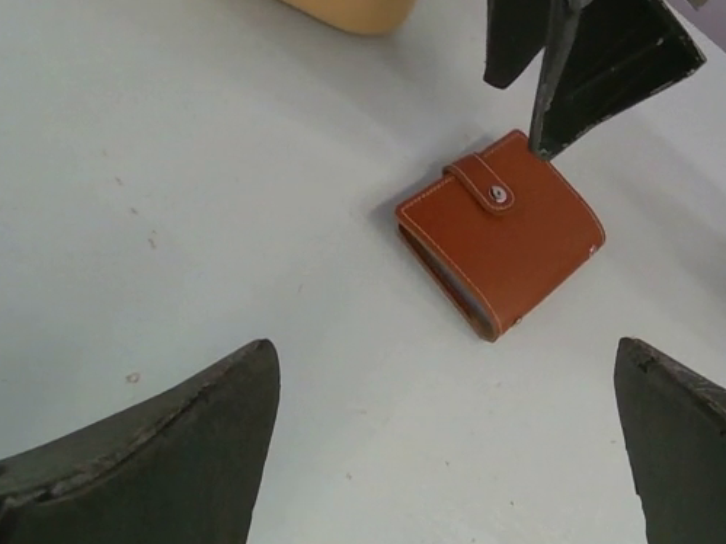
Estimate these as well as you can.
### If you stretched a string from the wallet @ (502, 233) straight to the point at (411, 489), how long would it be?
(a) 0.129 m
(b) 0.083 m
(a)

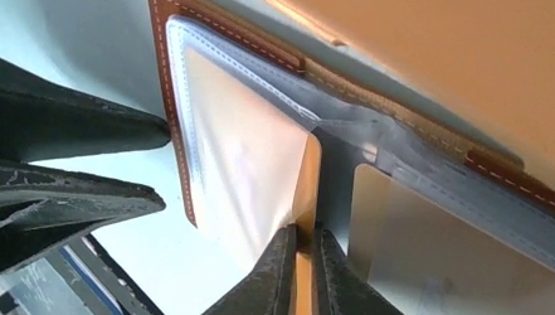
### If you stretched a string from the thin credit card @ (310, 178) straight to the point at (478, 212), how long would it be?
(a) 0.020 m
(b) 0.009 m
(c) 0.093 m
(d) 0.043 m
(d)

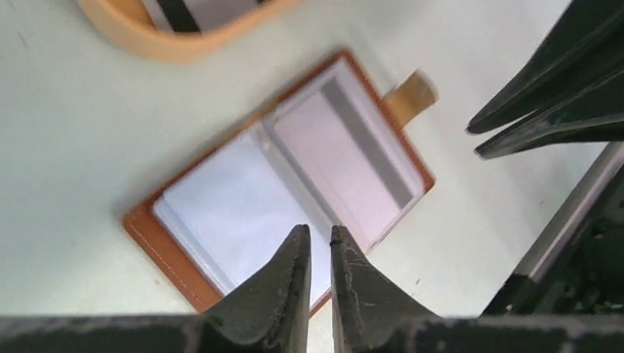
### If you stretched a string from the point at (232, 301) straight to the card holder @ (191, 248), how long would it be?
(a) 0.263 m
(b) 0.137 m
(b)

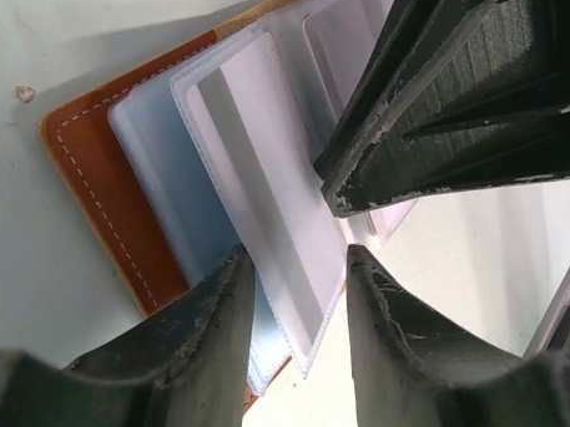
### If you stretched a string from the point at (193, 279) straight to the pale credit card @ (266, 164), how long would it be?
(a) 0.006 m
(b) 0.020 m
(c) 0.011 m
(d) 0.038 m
(d)

